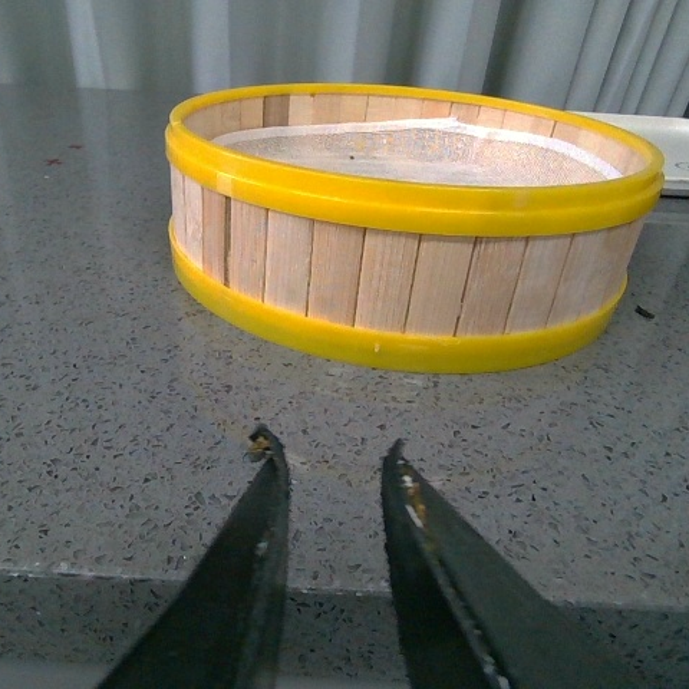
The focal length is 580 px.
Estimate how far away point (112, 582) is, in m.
0.136
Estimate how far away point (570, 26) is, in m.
0.658
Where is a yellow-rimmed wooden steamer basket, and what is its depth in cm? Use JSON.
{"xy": [371, 272], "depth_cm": 19.5}
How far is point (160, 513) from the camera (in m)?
0.152
